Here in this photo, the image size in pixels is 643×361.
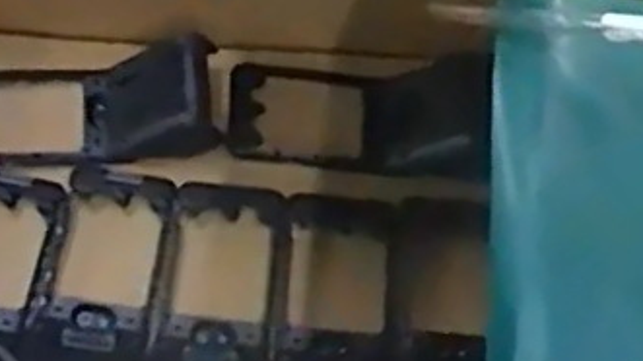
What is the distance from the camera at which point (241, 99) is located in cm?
77.0

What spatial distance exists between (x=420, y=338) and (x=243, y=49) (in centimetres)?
23.9

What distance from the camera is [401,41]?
31.26 inches

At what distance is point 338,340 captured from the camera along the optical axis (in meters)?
0.706

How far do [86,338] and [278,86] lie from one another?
0.220 meters

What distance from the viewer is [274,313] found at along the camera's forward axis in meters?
0.708

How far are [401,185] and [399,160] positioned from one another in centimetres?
1.7

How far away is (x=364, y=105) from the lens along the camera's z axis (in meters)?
0.779

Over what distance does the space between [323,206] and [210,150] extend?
0.278ft

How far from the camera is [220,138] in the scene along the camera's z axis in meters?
0.755

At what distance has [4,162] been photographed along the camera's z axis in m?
0.747

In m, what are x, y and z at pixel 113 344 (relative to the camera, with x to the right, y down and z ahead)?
(-0.128, 0.101, 0.690)

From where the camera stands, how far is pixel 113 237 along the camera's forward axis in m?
0.729

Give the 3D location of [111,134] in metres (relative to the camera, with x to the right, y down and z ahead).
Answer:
(-0.142, -0.031, 0.757)

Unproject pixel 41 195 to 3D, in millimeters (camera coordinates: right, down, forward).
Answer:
(-185, 10, 738)

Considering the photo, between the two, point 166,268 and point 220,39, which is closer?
point 166,268

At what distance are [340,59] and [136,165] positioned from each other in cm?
16.5

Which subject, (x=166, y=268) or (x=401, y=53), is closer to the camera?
(x=166, y=268)

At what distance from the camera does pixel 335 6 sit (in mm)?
770

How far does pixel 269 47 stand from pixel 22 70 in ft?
0.571
